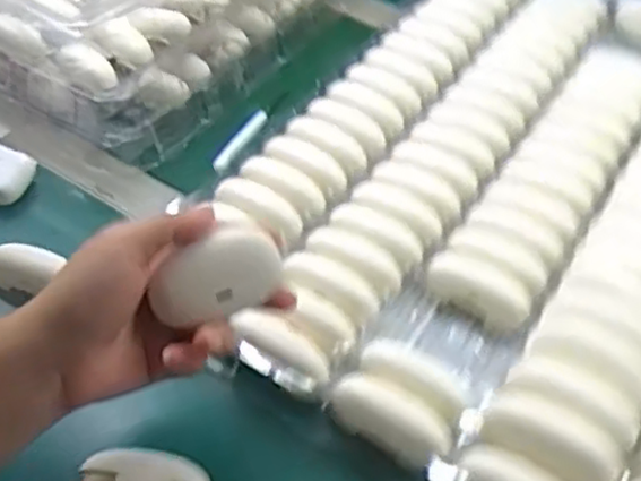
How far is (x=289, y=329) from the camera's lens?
49.4cm

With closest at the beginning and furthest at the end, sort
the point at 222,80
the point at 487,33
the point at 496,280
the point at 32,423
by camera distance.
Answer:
1. the point at 32,423
2. the point at 496,280
3. the point at 222,80
4. the point at 487,33

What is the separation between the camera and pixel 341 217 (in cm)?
57.6

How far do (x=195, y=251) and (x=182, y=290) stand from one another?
0.020m

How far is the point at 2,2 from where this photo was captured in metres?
0.592

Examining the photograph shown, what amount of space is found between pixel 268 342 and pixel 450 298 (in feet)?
0.440

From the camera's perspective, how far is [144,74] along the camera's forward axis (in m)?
0.595

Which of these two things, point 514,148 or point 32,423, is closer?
point 32,423

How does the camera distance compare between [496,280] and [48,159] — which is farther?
[48,159]

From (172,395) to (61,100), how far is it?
25.2 centimetres

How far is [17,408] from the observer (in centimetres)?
35.8

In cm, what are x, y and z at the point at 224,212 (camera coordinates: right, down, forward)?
(-6.5, -1.9, 54.9)

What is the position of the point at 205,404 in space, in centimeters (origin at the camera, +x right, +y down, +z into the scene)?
(-6.9, 9.7, 49.0)

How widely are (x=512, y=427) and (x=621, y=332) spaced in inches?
4.45

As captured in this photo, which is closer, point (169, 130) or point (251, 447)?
point (251, 447)

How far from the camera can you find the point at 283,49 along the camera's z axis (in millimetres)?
729

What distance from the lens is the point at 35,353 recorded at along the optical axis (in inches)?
13.99

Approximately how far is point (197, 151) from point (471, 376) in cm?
26.4

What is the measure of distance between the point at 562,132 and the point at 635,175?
0.065 metres

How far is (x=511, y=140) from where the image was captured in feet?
2.164

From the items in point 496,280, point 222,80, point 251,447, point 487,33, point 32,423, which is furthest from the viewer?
point 487,33

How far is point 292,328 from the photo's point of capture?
0.501 m

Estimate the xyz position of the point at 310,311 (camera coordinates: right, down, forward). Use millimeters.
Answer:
(-7, 43, 504)
